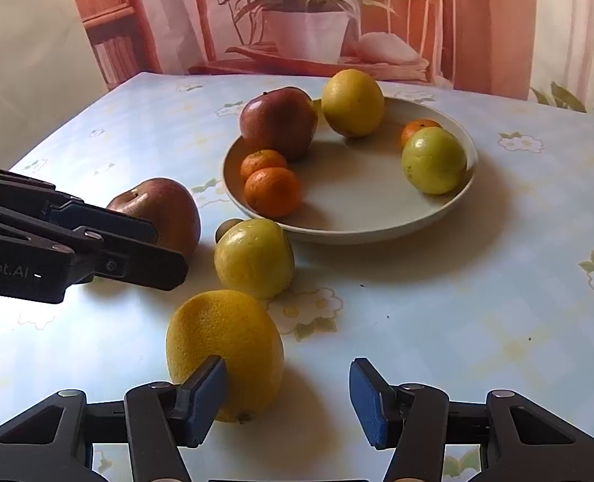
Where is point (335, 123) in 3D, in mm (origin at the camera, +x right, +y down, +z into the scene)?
(32, -100, 345)

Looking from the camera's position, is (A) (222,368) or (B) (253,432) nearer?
(A) (222,368)

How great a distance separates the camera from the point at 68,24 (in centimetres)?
84.8

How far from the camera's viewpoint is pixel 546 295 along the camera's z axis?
0.712 feet

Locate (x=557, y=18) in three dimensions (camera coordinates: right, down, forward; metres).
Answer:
(0.331, -0.291, 0.398)

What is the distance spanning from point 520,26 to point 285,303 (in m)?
0.475

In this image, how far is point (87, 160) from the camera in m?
0.437

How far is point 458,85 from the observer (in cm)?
53.2

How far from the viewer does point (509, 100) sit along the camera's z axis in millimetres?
407

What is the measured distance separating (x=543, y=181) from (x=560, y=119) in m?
0.137

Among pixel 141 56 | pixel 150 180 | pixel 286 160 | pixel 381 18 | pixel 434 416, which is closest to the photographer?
pixel 434 416

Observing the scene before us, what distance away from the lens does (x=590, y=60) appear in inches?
16.08

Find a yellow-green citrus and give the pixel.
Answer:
(253, 256)

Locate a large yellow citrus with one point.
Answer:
(225,349)

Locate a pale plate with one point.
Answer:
[419,222]

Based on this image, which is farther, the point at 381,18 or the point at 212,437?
the point at 381,18

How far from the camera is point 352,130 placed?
342mm

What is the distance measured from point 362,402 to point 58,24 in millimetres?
1130

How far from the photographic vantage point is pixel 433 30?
48.8cm

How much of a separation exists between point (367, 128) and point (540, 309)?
205 millimetres
